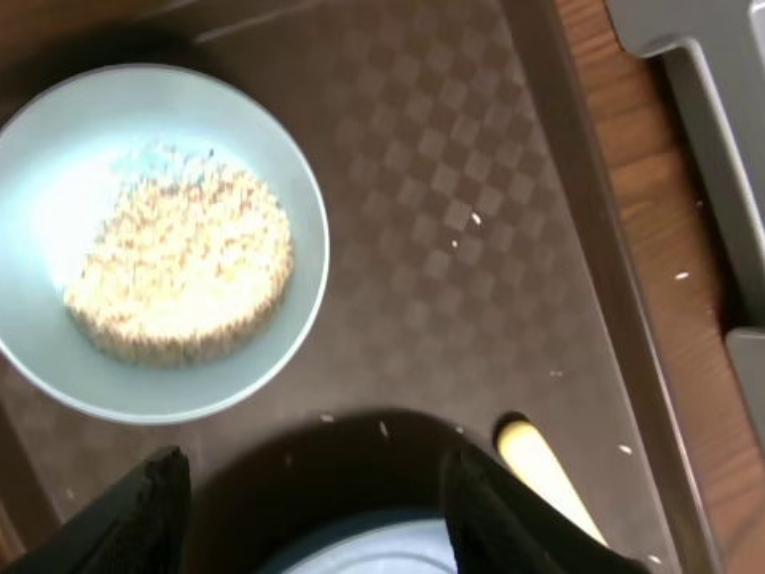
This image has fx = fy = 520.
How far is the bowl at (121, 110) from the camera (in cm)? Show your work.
Actual span ≈ 12.1 cm
Opposite edges: (146, 66), (146, 423)
Span in the image = 423 − 66 = 357 px
Depth = focal length × actual span ÷ span in the image = 520 × 12.1 ÷ 357 = 17.6 cm
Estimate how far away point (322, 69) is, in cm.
22.7
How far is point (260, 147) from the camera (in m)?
0.195
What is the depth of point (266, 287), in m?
0.211
